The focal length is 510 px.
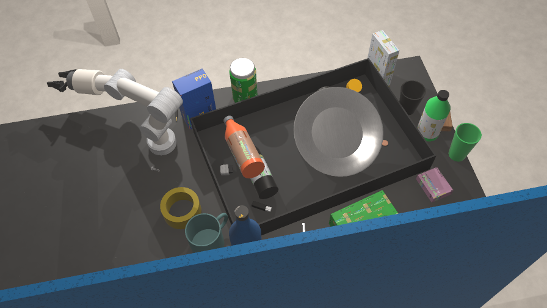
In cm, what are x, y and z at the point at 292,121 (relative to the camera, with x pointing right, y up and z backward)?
(6.0, 10.2, -160.0)

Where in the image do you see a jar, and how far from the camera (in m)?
[243, 79], 1.526 m

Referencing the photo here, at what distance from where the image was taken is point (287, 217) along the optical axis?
137.5 centimetres

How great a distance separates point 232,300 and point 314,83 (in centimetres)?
80.1

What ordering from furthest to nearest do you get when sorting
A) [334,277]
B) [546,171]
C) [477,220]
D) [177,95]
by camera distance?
[546,171] → [177,95] → [334,277] → [477,220]

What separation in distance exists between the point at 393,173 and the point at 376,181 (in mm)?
51

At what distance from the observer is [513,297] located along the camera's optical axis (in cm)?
217.3

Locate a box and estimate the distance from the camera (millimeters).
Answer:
(383, 55), 1549 millimeters

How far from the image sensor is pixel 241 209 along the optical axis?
3.647 ft

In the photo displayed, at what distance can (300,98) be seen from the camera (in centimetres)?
164.6

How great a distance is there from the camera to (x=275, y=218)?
134.8cm

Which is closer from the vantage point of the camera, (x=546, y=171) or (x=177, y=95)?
(x=177, y=95)

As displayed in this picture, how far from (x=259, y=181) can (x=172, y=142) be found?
0.997ft

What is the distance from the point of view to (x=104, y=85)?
1.512 m

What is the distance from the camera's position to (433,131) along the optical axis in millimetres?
1509

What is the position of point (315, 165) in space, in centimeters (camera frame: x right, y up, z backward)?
(11.9, -3.3, -143.4)

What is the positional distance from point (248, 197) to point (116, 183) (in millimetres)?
390

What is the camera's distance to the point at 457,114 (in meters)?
2.681
